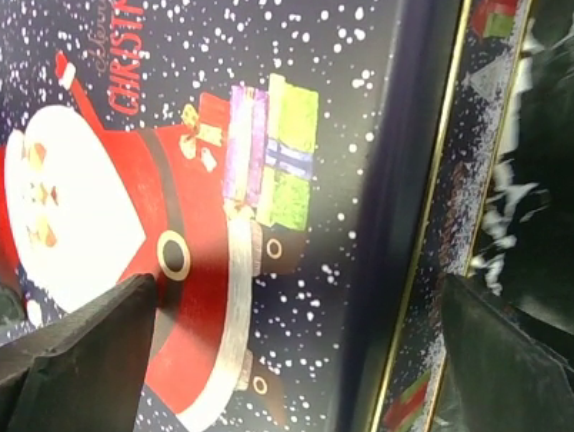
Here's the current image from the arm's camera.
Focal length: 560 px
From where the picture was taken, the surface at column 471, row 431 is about 4.9in away.
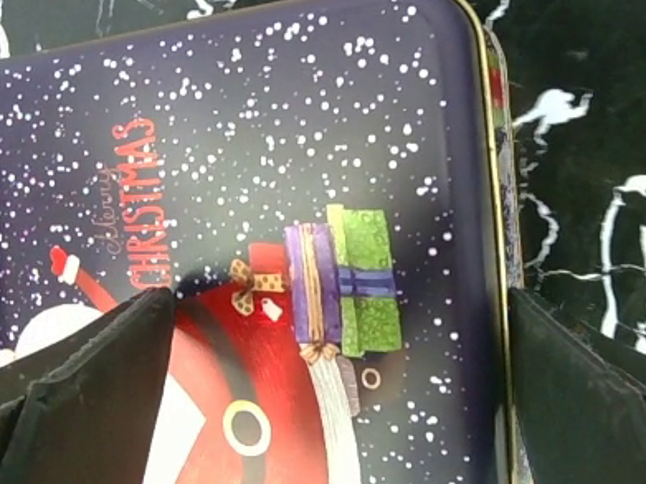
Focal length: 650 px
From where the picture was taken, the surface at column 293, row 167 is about 5.2in away.
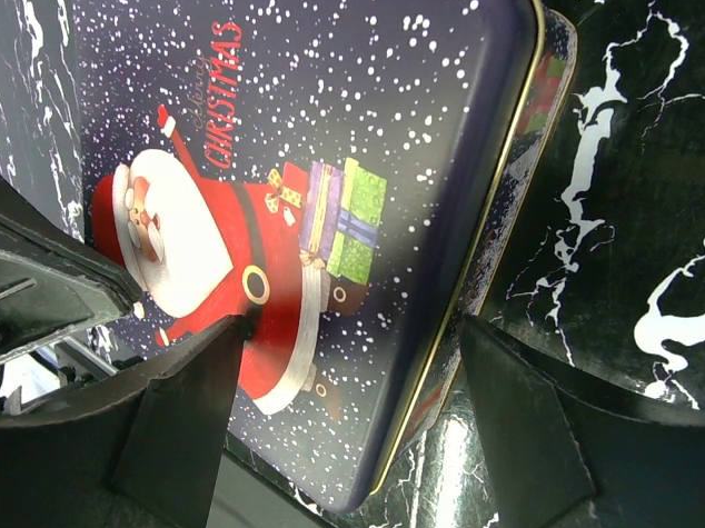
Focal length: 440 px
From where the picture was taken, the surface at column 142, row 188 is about 6.5in away.
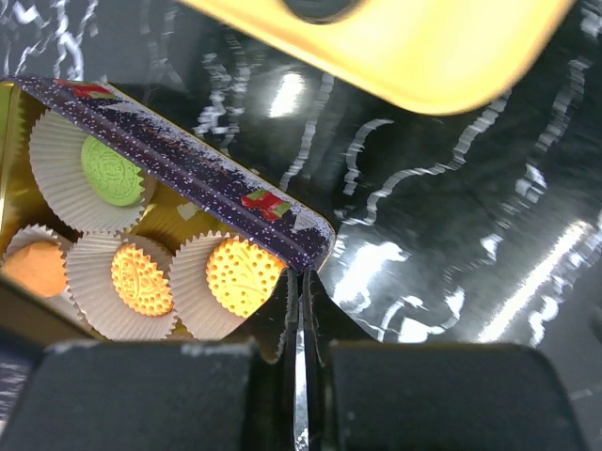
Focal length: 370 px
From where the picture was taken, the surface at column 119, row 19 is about 7.6in away.
